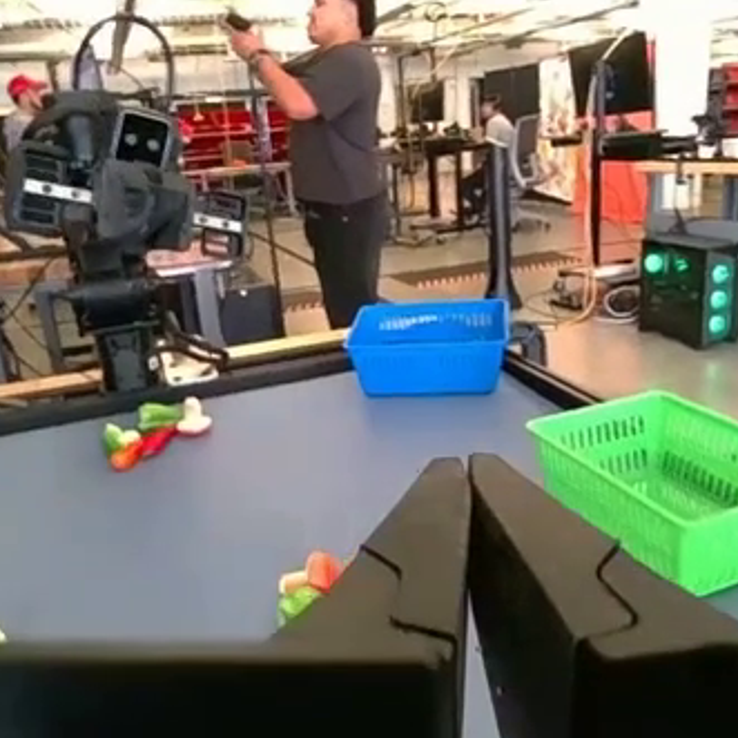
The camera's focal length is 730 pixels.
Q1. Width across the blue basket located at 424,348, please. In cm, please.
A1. 14.3

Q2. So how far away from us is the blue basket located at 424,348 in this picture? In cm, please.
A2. 66.5

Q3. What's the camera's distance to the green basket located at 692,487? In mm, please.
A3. 478

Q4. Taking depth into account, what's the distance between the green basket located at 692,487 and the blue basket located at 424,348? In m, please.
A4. 0.268

